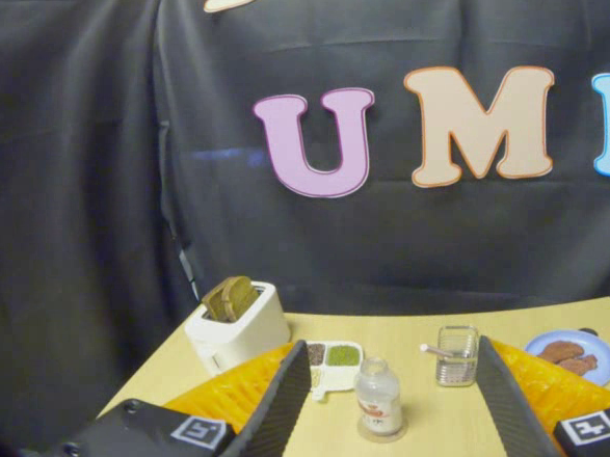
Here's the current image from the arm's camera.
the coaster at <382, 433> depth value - 0.442 meters
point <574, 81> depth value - 0.554 meters
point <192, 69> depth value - 0.838 meters
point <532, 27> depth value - 0.538 meters
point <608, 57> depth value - 0.493 meters
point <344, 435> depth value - 0.468 meters
